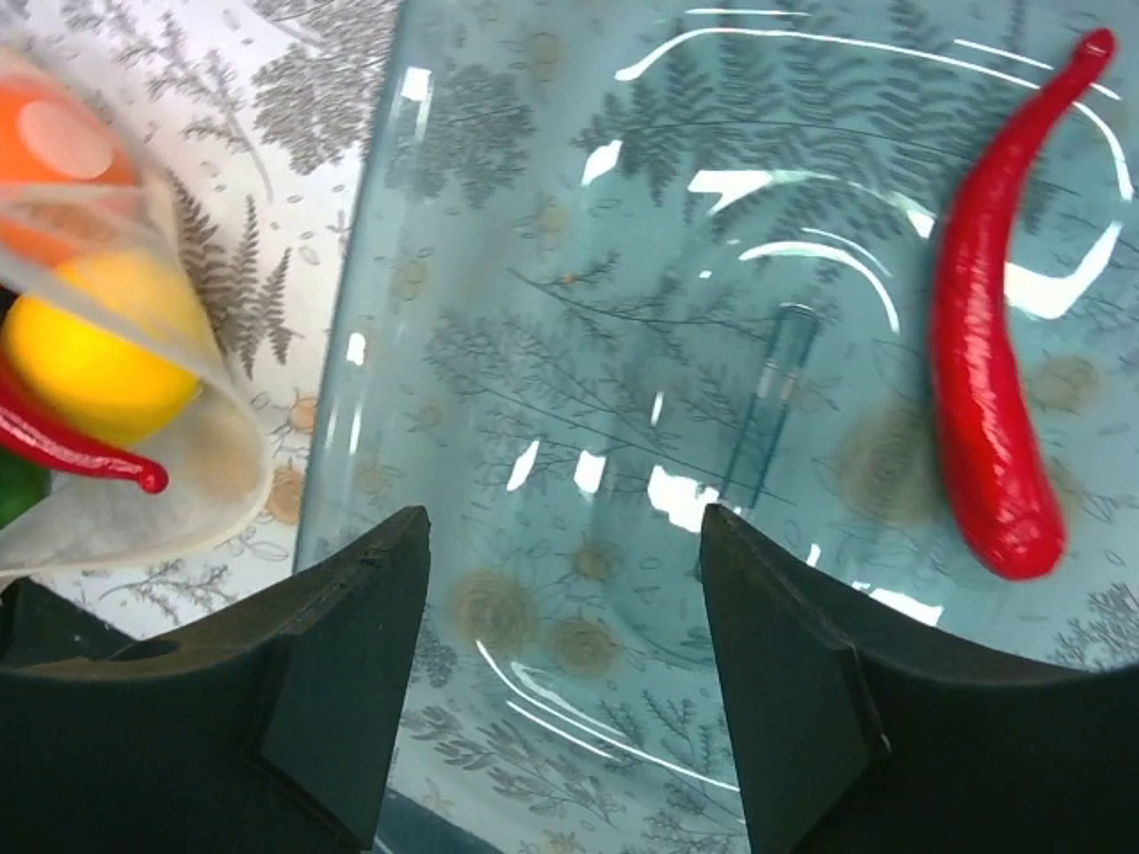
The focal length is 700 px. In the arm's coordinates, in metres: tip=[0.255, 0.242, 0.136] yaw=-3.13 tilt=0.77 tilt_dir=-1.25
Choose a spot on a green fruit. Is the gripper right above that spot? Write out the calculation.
Green fruit: pixel (25, 484)
Spot straight below the gripper: (658, 440)
Offset right in the image ≈ -0.214 m
Offset up in the image ≈ -0.015 m
Image right, in the arm's axes = (cos(yaw), sin(yaw)) = (cos(-3.13), sin(-3.13)) = (-1.000, -0.012)
Image up, in the arm's axes = (-sin(yaw), cos(yaw)) = (0.012, -1.000)
Move = offset right · image right + offset up · image up = -0.214 · (-1.000, -0.012) + (-0.015) · (0.012, -1.000) = (0.214, 0.018) m
Target = tip + move = (0.255, 0.242) + (0.214, 0.018) = (0.469, 0.260) m
Length of the move = √(0.214² + 0.018²) = 0.215 m
Lined up (within 0.02 m)? 0.215 ≥ 0.02, so no
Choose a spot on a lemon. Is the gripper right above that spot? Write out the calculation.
Lemon: pixel (113, 390)
Spot straight below the gripper: (658, 440)
Offset right in the image ≈ -0.193 m
Offset up in the image ≈ 0.018 m
Image right, in the arm's axes = (cos(yaw), sin(yaw)) = (cos(-3.13), sin(-3.13)) = (-1.000, -0.012)
Image up, in the arm's axes = (-sin(yaw), cos(yaw)) = (0.012, -1.000)
Move = offset right · image right + offset up · image up = -0.193 · (-1.000, -0.012) + 0.018 · (0.012, -1.000) = (0.193, -0.016) m
Target = tip + move = (0.255, 0.242) + (0.193, -0.016) = (0.448, 0.226) m
Length of the move = √(0.193² + (-0.016)²) = 0.194 m
Lined up (within 0.02 m)? 0.194 ≥ 0.02, so no
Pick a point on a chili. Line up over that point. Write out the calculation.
Chili: pixel (1002, 499)
Spot straight below the gripper: (658, 440)
Offset right in the image ≈ 0.110 m
Offset up in the image ≈ -0.009 m
Image right, in the arm's axes = (cos(yaw), sin(yaw)) = (cos(-3.13), sin(-3.13)) = (-1.000, -0.012)
Image up, in the arm's axes = (-sin(yaw), cos(yaw)) = (0.012, -1.000)
Move = offset right · image right + offset up · image up = 0.110 · (-1.000, -0.012) + (-0.009) · (0.012, -1.000) = (-0.110, 0.008) m
Target = tip + move = (0.255, 0.242) + (-0.110, 0.008) = (0.145, 0.250) m
Length of the move = √((-0.110)² + 0.008²) = 0.110 m
Lined up before moving (within 0.02 m)? 0.110 ≥ 0.02, so no
